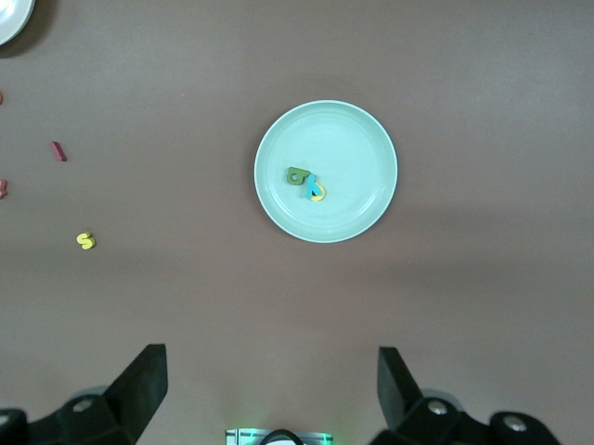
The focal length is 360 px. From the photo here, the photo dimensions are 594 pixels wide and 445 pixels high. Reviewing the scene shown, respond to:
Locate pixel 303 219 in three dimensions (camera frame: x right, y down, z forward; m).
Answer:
(0.005, -0.007, 0.537)

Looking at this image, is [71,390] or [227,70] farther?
[71,390]

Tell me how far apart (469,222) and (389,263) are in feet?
0.444

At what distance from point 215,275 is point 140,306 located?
0.458 ft

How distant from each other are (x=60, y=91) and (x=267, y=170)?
307 millimetres

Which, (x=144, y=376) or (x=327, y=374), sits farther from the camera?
(x=327, y=374)

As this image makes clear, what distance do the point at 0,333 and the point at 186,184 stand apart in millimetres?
423

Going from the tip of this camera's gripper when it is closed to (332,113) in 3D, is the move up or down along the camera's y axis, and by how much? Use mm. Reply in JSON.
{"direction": "up", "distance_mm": 211}

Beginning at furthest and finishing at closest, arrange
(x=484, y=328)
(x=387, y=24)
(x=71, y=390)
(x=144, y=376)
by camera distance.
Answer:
(x=71, y=390) → (x=484, y=328) → (x=387, y=24) → (x=144, y=376)

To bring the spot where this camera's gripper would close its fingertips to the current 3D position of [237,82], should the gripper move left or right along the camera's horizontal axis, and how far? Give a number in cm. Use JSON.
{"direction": "left", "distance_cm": 7.4}

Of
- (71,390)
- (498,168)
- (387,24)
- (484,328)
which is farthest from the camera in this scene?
(71,390)

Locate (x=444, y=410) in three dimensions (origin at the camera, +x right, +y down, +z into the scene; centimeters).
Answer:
(4.1, 5.3, 10.2)

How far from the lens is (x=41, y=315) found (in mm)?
594

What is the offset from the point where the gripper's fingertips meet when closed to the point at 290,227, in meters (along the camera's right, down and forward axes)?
(-0.003, -0.054, 0.365)

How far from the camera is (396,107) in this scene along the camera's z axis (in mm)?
498

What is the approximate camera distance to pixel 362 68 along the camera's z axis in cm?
48.4

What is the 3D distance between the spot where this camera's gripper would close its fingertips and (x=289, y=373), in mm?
500

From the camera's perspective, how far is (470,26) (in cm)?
46.9

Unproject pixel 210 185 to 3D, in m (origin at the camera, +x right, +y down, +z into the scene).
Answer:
(-0.131, -0.056, 0.530)

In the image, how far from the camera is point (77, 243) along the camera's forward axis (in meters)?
0.557

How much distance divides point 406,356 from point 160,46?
0.609m

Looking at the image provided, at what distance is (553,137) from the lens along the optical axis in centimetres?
50.7

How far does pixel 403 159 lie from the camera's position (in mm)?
517

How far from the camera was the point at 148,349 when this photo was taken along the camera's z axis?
0.142 metres

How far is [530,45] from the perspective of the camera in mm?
475

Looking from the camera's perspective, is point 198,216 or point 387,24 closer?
point 387,24

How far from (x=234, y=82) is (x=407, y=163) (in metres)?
0.269
